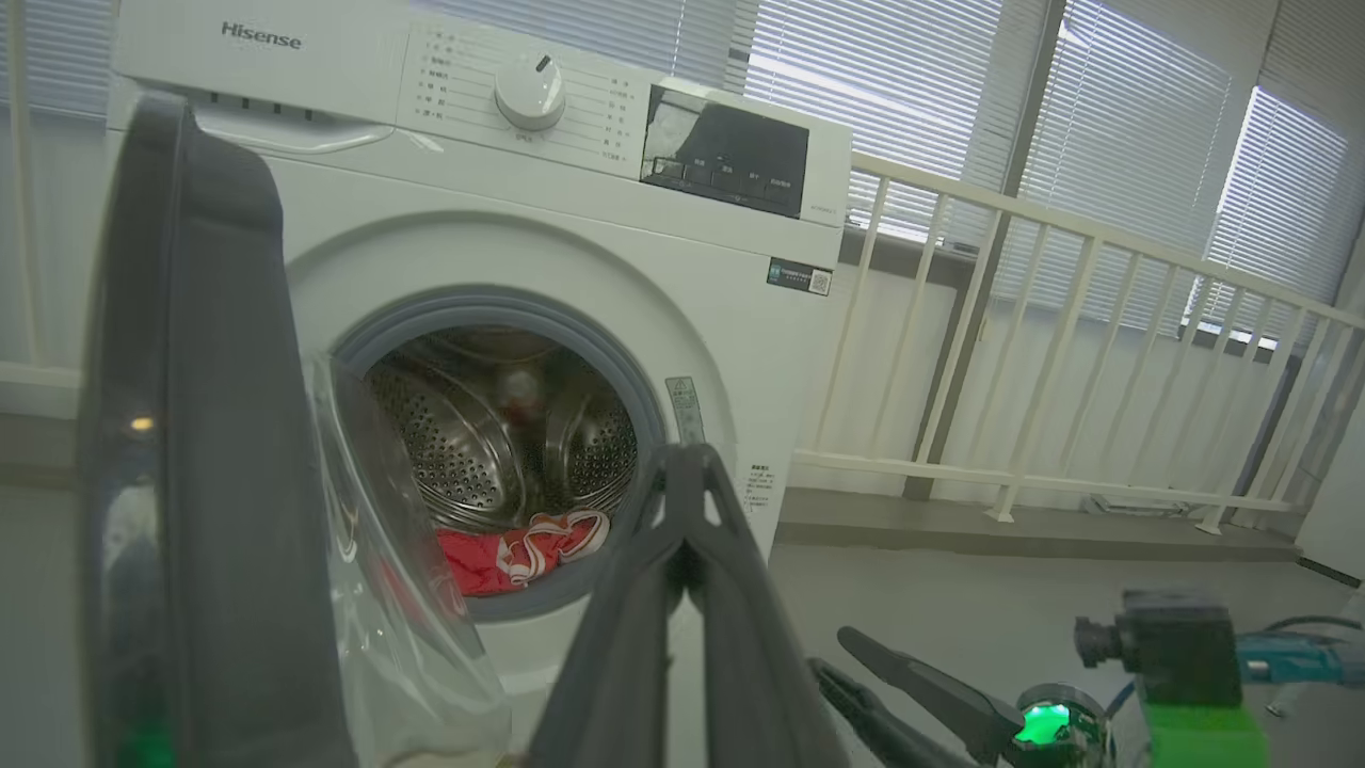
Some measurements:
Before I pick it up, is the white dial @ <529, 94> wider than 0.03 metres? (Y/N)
Y

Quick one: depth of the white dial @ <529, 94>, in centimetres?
The depth is 39.6 centimetres.

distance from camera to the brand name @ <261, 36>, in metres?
Around 0.353 metres.

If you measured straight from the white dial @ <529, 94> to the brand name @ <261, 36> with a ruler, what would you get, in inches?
It comes to 7.6 inches.

